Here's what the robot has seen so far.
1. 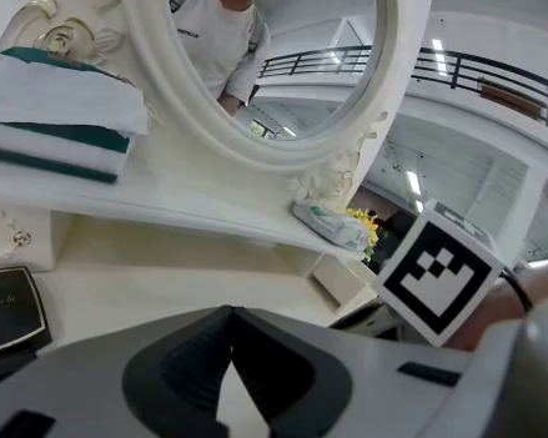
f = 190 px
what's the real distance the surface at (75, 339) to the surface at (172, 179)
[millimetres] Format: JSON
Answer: {"result_mm": 189}
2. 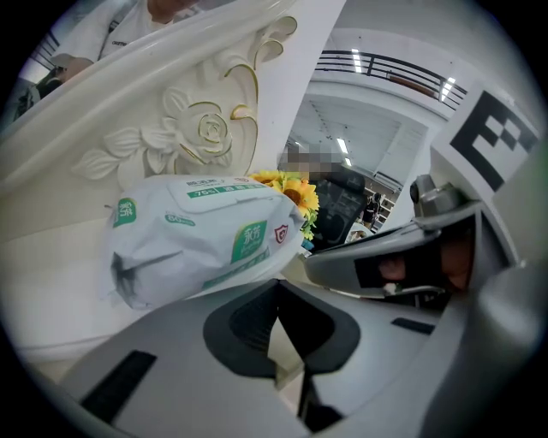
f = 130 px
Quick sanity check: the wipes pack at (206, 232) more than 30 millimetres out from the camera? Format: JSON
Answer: {"result": true}
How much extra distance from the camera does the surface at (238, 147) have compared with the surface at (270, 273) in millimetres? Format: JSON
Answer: {"result_mm": 46}
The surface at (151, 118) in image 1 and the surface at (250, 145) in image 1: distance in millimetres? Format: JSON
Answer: {"result_mm": 135}
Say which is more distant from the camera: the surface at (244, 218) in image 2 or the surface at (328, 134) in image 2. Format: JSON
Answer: {"result": "surface at (328, 134) in image 2"}
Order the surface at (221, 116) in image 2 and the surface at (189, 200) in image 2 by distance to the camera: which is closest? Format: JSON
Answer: {"result": "surface at (189, 200) in image 2"}
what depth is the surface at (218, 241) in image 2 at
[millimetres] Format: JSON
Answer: {"result_mm": 64}
